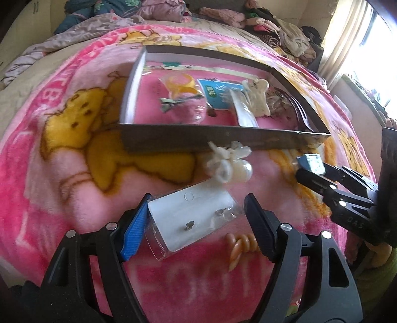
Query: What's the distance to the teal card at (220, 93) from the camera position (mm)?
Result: Looks like 217 mm.
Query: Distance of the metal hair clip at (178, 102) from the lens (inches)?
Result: Close to 5.4 in.
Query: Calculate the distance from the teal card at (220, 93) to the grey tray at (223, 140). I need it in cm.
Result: Straight line: 11.1 cm.
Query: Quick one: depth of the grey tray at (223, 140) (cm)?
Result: 14.3 cm.
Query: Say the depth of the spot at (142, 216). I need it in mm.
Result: 90 mm, roughly.
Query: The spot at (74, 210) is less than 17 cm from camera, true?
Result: yes
